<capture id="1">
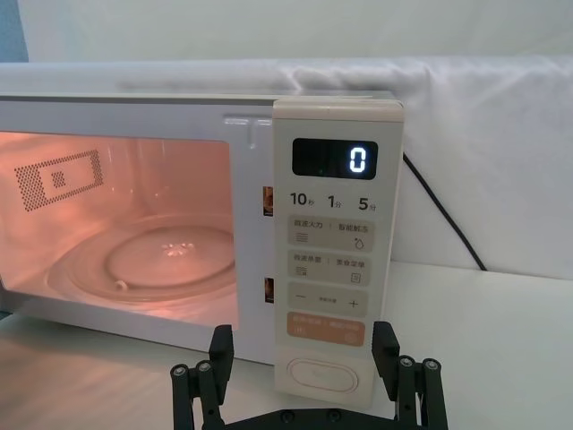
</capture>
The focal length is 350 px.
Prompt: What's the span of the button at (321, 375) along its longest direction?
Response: 57 millimeters

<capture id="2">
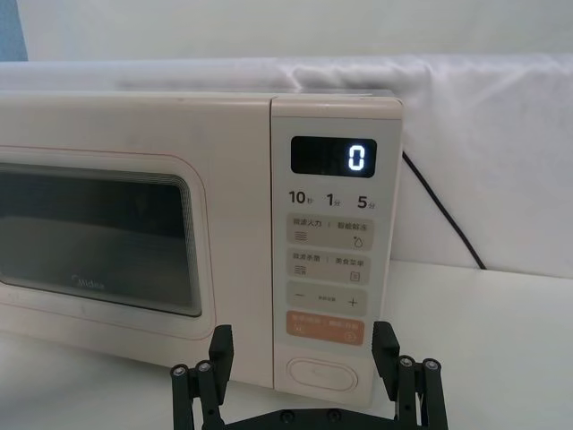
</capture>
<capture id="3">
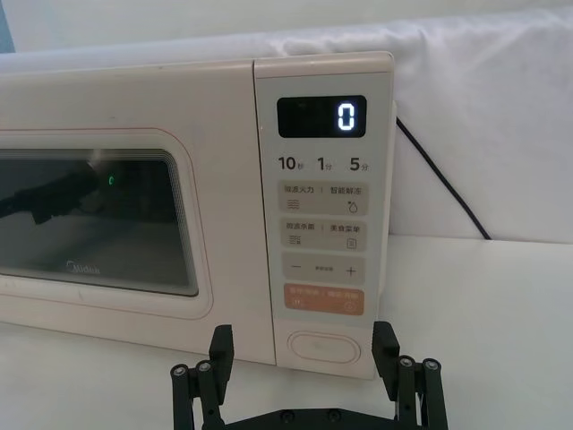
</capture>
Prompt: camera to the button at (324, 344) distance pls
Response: 277 millimeters

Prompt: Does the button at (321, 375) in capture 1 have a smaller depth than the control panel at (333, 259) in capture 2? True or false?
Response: False

